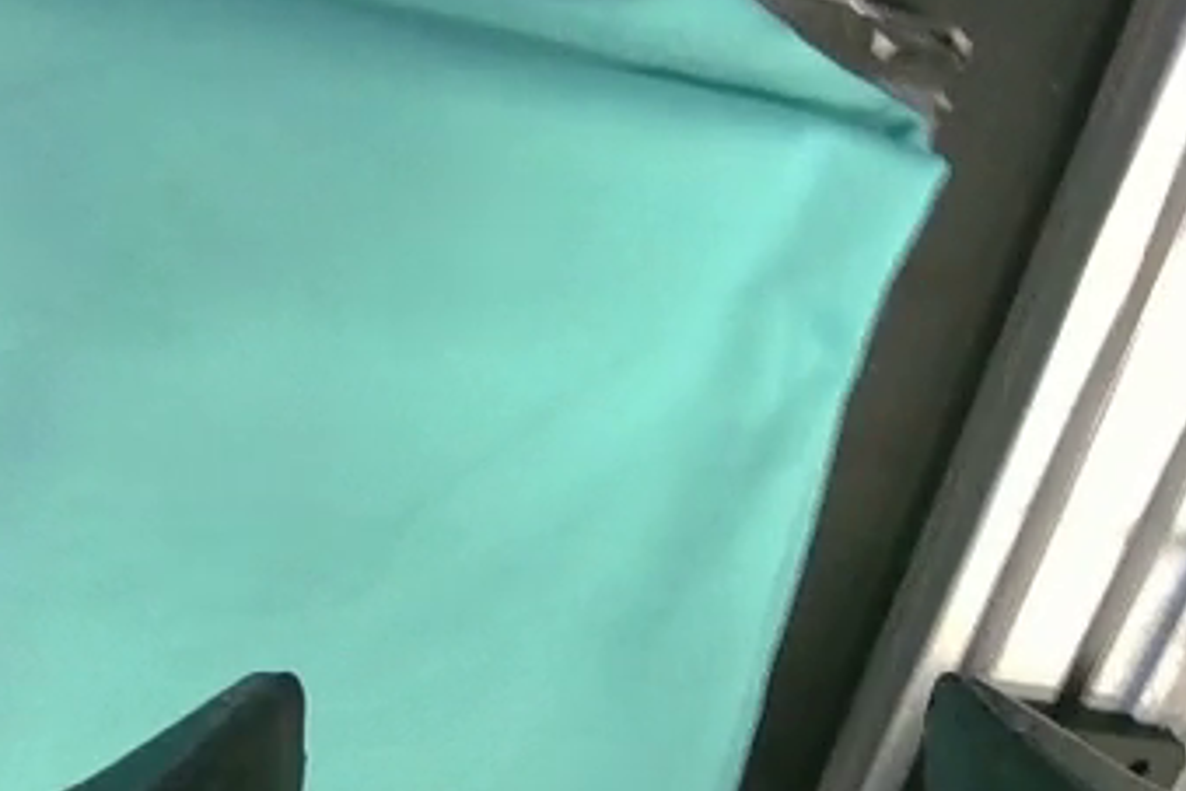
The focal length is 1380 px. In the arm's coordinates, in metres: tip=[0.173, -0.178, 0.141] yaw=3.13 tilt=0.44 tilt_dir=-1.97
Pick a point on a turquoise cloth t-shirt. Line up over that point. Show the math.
Turquoise cloth t-shirt: pixel (47, 316)
Where the gripper would land: (500, 348)
Gap right in the picture ≈ -0.081 m
Gap up in the picture ≈ 0.009 m
Picture right, in the arm's axes = (cos(yaw), sin(yaw)) = (cos(3.13), sin(3.13)) = (-1.000, 0.012)
Picture up, in the arm's axes = (-sin(yaw), cos(yaw)) = (-0.012, -1.000)
Move = gap right × picture right + gap up × picture up = -0.081 × (-1.000, 0.012) + 0.009 × (-0.012, -1.000) = (0.081, -0.010) m
Goal = tip + move = (0.173, -0.178) + (0.081, -0.010) = (0.254, -0.188) m
Distance to move = √(0.081² + (-0.010)²) = 0.082 m
Lined up before the move (within 0.02 m)? 0.082 ≥ 0.02, so no
